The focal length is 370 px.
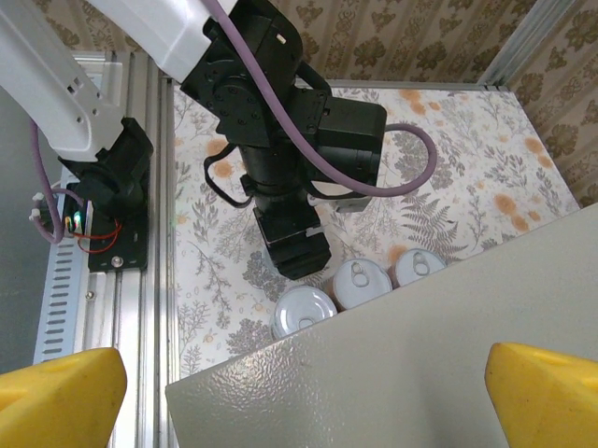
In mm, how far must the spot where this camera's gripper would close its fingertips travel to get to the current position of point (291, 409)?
27

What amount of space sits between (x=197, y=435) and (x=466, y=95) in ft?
2.686

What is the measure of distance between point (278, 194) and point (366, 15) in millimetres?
495

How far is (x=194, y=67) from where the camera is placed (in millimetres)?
234

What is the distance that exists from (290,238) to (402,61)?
1.902 feet

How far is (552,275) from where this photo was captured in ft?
0.499

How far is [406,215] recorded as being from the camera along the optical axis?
58.4cm

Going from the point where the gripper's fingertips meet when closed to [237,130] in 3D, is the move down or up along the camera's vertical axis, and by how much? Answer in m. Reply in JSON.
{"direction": "up", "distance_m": 0.104}

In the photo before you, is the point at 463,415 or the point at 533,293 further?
the point at 533,293

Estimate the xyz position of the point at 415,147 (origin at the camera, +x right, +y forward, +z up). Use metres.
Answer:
(0.205, 0.658, 0.139)

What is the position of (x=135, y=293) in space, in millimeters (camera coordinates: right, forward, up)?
(-209, 456, -88)

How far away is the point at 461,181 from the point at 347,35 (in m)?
0.350

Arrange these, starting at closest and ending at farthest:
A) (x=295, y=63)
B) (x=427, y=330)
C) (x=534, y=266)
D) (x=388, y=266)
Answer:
(x=427, y=330)
(x=534, y=266)
(x=295, y=63)
(x=388, y=266)

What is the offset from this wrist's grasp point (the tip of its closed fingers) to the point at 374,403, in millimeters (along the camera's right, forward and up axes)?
(22, 22, -22)

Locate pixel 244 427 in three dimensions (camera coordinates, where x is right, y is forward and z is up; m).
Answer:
(-0.017, 0.105, -0.059)

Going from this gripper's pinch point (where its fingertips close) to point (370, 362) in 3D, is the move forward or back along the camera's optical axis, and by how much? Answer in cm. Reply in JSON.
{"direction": "forward", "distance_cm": 2.8}

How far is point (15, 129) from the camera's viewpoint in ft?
1.762

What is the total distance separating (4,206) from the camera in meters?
0.480

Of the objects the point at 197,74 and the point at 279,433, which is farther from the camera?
the point at 197,74

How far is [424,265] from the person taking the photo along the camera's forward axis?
0.477 metres

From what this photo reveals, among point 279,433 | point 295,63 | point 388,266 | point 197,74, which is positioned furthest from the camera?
point 388,266

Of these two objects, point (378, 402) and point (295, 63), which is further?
point (295, 63)

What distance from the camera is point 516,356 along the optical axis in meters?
0.082

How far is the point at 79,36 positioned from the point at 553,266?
742 mm

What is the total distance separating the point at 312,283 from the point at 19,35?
0.394 meters

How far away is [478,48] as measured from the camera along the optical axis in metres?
0.770

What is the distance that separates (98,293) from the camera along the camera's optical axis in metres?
0.449
